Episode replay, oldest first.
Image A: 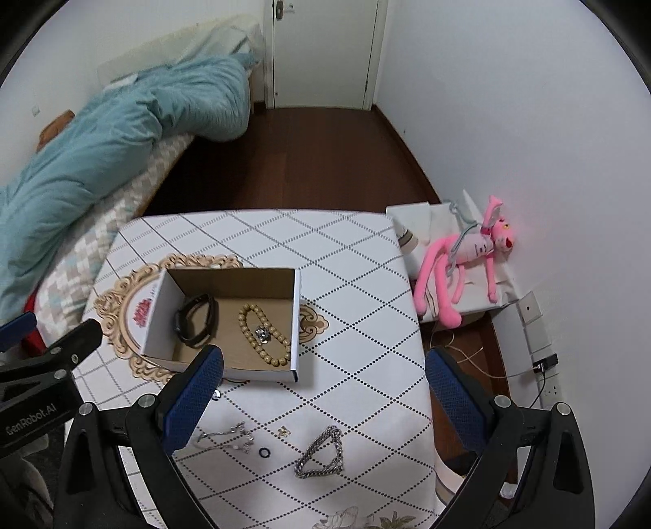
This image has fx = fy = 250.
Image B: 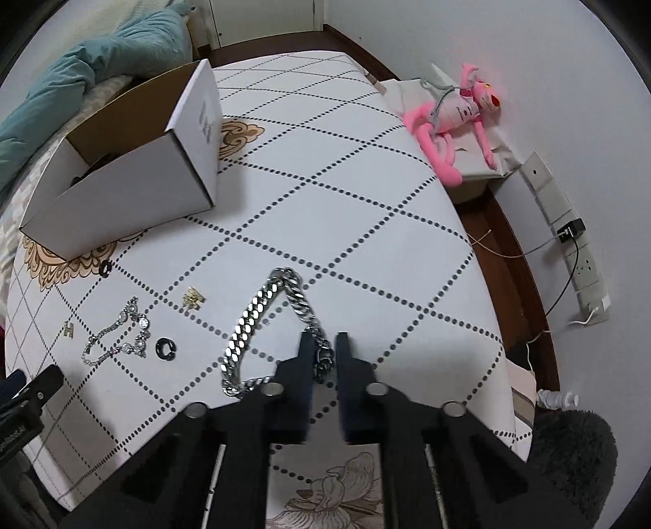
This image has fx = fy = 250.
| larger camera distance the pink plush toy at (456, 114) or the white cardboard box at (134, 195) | pink plush toy |
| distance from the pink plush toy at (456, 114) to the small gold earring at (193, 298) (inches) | 27.6 |
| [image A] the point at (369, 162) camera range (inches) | 53.1 |
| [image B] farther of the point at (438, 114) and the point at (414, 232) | point at (438, 114) |
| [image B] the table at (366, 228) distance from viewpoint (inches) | 6.0 |
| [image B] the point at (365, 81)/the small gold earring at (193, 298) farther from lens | point at (365, 81) |
